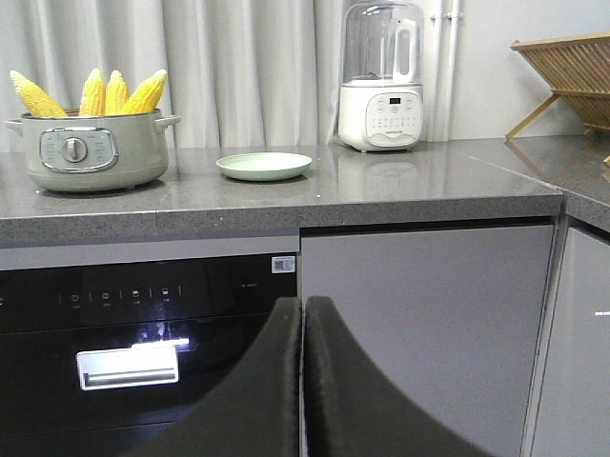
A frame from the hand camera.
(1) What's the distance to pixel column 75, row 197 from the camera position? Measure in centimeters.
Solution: 80.1
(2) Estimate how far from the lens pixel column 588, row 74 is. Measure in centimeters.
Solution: 111.8
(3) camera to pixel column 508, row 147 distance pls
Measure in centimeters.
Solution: 125.3
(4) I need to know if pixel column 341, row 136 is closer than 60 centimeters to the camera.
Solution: No.
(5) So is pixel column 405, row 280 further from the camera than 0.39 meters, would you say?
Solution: Yes.
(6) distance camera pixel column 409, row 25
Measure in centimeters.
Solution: 113.0
